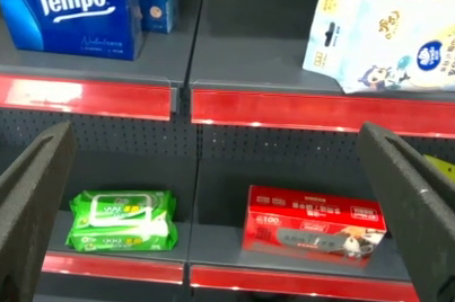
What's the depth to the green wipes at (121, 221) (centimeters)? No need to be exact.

It's roughly 66 cm from the lens.

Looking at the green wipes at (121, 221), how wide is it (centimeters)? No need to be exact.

Something like 11 cm.

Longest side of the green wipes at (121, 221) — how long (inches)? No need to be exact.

It's about 7 in long.

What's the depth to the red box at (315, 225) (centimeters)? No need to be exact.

I'd estimate 64 cm.

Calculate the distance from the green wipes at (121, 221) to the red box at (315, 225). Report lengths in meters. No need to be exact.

That's roughly 0.34 m.

